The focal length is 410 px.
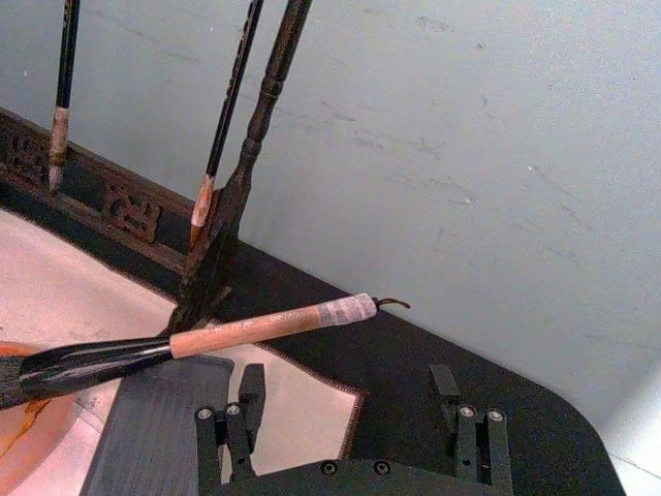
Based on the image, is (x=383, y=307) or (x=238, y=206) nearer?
(x=238, y=206)

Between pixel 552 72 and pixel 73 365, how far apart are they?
0.418m

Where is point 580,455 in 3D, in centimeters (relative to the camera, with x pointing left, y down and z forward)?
(-23.3, 19.1, 37.2)

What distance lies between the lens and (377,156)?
0.424 meters

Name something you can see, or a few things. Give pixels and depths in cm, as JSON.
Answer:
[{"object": "brush", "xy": [259, 326], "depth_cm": 22.8}]

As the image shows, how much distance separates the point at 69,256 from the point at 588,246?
48.5 cm

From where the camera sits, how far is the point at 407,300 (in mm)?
472

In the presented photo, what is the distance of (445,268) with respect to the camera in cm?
44.5

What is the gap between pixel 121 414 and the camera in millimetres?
204

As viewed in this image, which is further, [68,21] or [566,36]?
[566,36]

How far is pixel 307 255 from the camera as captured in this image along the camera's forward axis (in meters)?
0.489

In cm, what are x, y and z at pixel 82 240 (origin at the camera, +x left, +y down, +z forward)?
(22.9, -0.8, 37.5)

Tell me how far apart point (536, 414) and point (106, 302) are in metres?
0.411

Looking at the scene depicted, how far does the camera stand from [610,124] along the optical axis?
1.165ft

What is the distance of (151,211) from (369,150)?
224 millimetres

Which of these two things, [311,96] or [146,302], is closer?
[146,302]

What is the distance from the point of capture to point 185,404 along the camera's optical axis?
0.718ft

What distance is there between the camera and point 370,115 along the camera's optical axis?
411 millimetres
